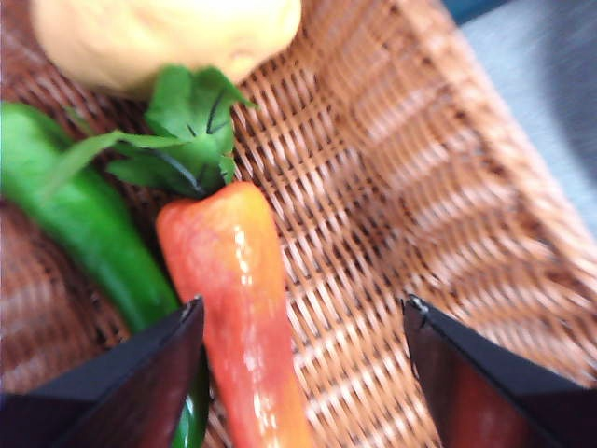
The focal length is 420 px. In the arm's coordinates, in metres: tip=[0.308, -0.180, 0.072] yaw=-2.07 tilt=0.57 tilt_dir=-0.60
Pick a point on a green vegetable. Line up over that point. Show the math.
Green vegetable: at (83, 224)
Going straight down, the gripper lands at: (298, 311)
Gap right in the picture ≈ -0.077 m
Gap up in the picture ≈ 0.031 m
Picture right, in the arm's axes = (cos(yaw), sin(yaw)) = (cos(-2.07), sin(-2.07)) = (-0.479, -0.878)
Picture up, in the arm's axes = (-sin(yaw), cos(yaw)) = (0.878, -0.479)
Move = gap right × picture right + gap up × picture up = -0.077 × (-0.479, -0.878) + 0.031 × (0.878, -0.479) = (0.064, 0.053) m
Goal = tip + move = (0.308, -0.180) + (0.064, 0.053) = (0.372, -0.127) m
Distance to move = √(0.064² + 0.053²) = 0.083 m
Already lined up (within 0.02 m)? 0.083 ≥ 0.02, so no
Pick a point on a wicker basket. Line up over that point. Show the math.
Wicker basket: at (391, 187)
Going straight down, the gripper lands at: (298, 311)
Gap right in the picture ≈ 0.041 m
Gap up in the picture ≈ 0.054 m
Picture right, in the arm's axes = (cos(yaw), sin(yaw)) = (cos(-2.07), sin(-2.07)) = (-0.479, -0.878)
Picture up, in the arm's axes = (-sin(yaw), cos(yaw)) = (0.878, -0.479)
Move = gap right × picture right + gap up × picture up = 0.041 × (-0.479, -0.878) + 0.054 × (0.878, -0.479) = (0.028, -0.062) m
Goal = tip + move = (0.308, -0.180) + (0.028, -0.062) = (0.336, -0.242) m
Distance to move = √(0.028² + (-0.062)²) = 0.068 m
Already lined up (within 0.02 m)? 0.068 ≥ 0.02, so no
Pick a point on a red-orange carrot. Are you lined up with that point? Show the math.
Red-orange carrot: at (234, 309)
Going straight down, the gripper lands at: (298, 311)
Gap right in the picture ≈ -0.023 m
Gap up in the picture ≈ 0.001 m
Picture right, in the arm's axes = (cos(yaw), sin(yaw)) = (cos(-2.07), sin(-2.07)) = (-0.479, -0.878)
Picture up, in the arm's axes = (-sin(yaw), cos(yaw)) = (0.878, -0.479)
Move = gap right × picture right + gap up × picture up = -0.023 × (-0.479, -0.878) + 0.001 × (0.878, -0.479) = (0.012, 0.020) m
Goal = tip + move = (0.308, -0.180) + (0.012, 0.020) = (0.320, -0.160) m
Distance to move = √(0.012² + 0.020²) = 0.023 m
Lined up (within 0.02 m)? 0.023 ≥ 0.02, so no
